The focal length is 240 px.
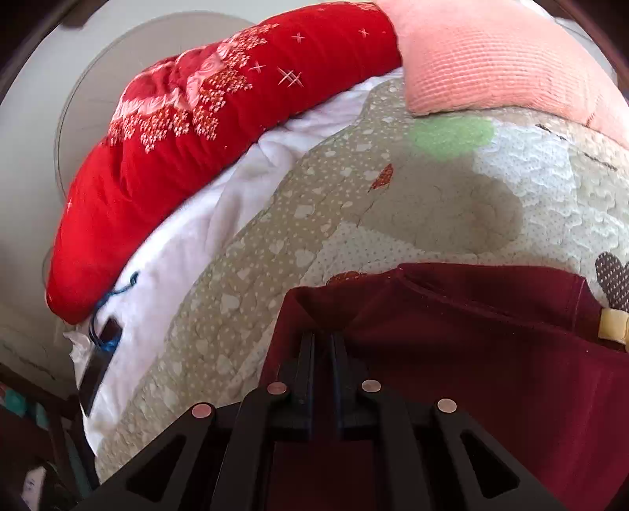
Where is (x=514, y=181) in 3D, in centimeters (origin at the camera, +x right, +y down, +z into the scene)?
(15.6, -7.7, 13.1)

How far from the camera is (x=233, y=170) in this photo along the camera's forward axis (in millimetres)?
296

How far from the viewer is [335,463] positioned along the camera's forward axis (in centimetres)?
9.4

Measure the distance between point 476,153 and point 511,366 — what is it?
17.2 centimetres

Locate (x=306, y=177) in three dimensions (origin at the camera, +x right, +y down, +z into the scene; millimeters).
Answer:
(-9, -96, 216)

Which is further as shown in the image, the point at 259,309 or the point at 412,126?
the point at 412,126

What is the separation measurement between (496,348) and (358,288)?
0.269 ft

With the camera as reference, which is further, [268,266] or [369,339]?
[268,266]

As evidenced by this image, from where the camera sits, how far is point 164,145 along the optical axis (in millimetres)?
216

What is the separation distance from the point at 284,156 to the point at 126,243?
0.813 ft

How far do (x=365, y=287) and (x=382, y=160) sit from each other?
137mm

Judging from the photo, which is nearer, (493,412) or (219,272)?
(493,412)

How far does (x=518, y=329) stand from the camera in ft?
0.298

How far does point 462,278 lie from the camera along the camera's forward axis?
109 millimetres

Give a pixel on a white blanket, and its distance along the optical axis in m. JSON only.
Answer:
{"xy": [205, 219], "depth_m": 0.259}

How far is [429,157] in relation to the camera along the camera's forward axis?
0.175m

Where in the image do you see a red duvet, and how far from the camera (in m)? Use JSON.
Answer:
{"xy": [220, 130], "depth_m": 0.243}

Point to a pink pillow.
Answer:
(491, 63)

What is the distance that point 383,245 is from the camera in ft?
0.515

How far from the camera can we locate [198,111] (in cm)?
21.7
